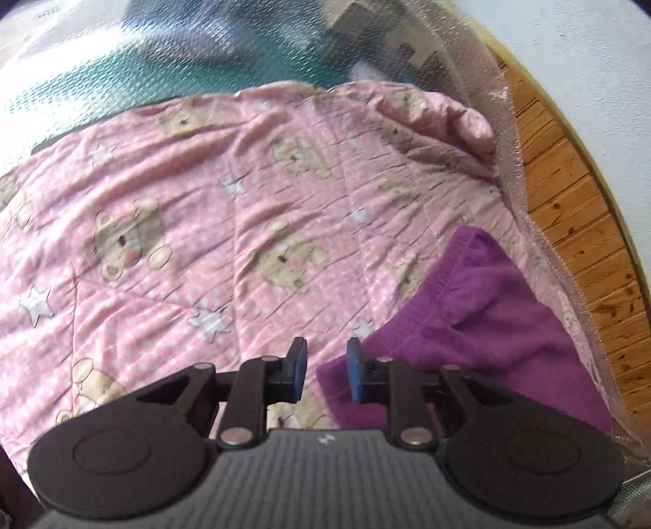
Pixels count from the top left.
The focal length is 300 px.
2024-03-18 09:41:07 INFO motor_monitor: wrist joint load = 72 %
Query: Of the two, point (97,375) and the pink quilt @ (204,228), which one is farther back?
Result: Farther: the pink quilt @ (204,228)
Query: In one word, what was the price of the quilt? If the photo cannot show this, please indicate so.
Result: Unknown
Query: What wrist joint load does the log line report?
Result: 72 %
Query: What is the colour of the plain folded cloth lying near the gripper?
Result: Purple
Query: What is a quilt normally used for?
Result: Keeping warm in bed
